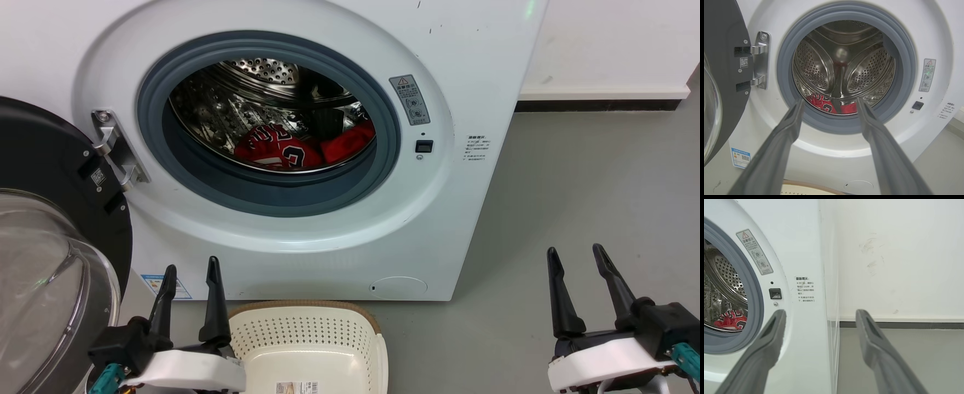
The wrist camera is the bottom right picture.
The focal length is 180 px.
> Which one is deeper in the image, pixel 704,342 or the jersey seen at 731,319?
The jersey seen at 731,319
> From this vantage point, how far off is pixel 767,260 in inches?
12.5 inches
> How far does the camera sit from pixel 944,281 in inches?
35.9 inches
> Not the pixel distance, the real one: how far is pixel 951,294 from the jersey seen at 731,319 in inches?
39.6 inches
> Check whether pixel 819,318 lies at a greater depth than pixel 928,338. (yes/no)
No
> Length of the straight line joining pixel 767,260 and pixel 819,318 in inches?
5.6 inches
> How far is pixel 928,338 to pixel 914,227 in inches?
21.7 inches
